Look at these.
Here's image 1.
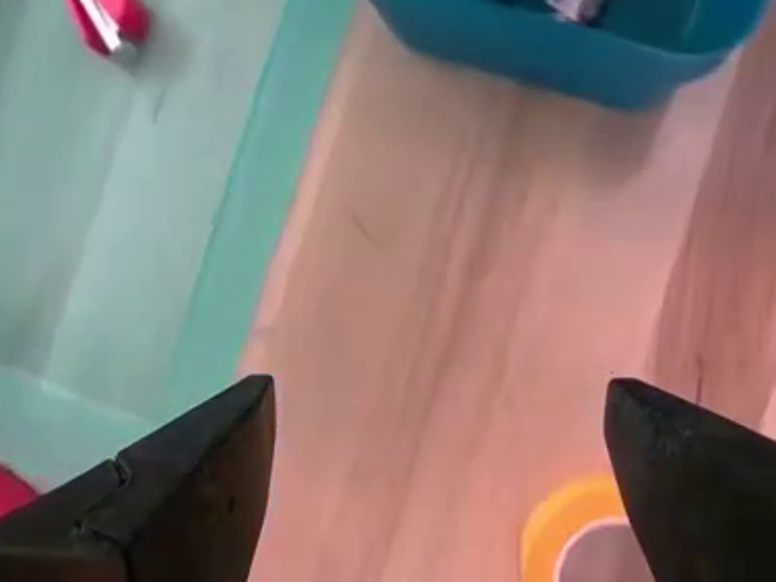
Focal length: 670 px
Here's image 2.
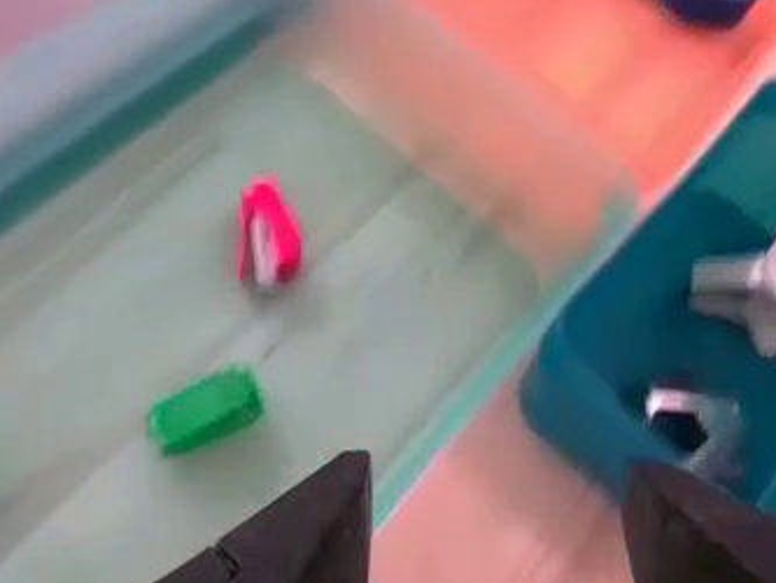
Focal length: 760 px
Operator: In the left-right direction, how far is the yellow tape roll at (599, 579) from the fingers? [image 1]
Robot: right 6.6 cm
